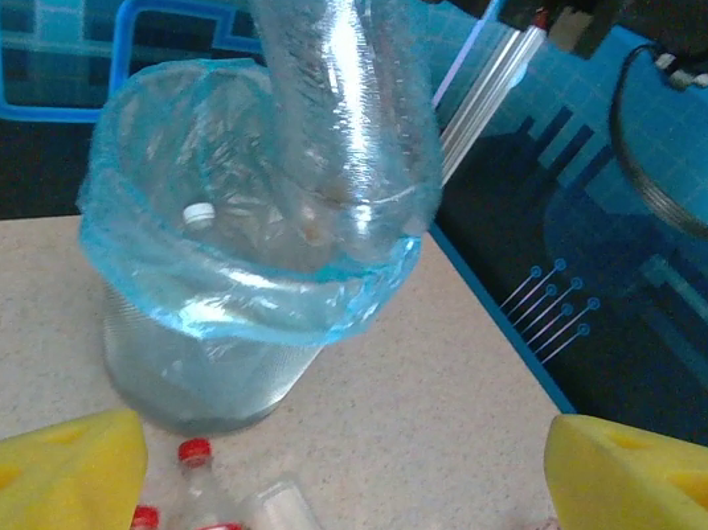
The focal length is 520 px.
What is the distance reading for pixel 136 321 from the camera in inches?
16.02

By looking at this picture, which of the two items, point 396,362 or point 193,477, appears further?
point 396,362

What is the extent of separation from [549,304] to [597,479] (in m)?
0.769

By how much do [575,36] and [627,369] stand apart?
0.711 metres

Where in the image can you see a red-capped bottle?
(211,517)

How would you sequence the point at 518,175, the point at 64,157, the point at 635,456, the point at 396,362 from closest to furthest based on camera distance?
1. the point at 635,456
2. the point at 64,157
3. the point at 396,362
4. the point at 518,175

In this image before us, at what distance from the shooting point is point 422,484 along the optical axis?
0.591 meters

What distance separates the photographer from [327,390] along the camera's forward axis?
0.623 metres

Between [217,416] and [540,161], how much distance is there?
587 mm

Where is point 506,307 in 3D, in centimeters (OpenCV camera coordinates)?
(25.2, 7.0, 86.5)

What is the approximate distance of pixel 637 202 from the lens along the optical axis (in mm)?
680

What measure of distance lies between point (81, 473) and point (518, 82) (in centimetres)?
83.8

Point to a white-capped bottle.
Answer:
(197, 213)

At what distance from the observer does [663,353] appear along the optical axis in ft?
2.220

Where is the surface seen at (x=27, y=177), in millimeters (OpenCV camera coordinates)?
(-372, -99, 567)

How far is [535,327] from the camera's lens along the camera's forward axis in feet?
2.708

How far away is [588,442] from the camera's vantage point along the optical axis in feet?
0.261

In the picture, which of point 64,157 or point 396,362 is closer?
point 64,157

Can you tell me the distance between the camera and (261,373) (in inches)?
17.63
